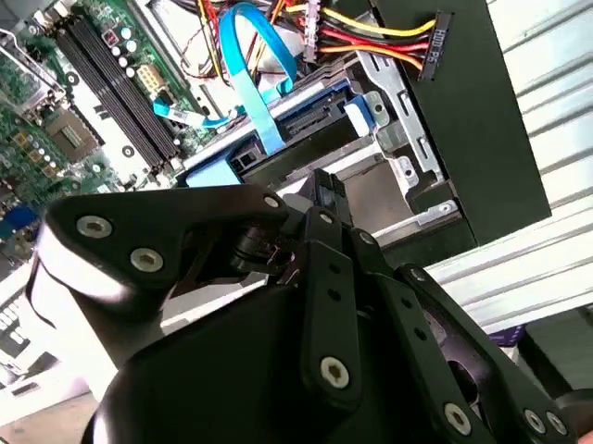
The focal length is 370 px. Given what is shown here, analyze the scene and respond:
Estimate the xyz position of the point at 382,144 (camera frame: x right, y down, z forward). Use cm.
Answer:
(4.4, -3.8, 18.4)

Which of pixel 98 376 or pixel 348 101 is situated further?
pixel 348 101

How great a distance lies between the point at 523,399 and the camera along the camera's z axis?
0.09 meters

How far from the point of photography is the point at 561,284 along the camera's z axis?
39.1cm

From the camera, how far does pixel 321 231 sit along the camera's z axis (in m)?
0.12

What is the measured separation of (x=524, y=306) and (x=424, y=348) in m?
0.40

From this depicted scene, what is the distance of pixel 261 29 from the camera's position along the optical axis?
0.621 feet

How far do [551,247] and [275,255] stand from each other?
371mm

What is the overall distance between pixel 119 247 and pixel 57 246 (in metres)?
0.01

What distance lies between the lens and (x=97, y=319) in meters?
0.07

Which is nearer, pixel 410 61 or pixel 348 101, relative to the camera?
pixel 410 61

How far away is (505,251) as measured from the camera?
1.242 ft

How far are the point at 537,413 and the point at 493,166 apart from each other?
109 millimetres

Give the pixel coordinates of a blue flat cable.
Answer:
[249, 64]

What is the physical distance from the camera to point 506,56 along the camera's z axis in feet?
0.96

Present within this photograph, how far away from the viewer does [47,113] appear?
33.1cm

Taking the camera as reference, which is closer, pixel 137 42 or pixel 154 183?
pixel 137 42

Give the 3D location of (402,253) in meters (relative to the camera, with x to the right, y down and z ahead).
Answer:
(0.055, 0.017, 0.187)
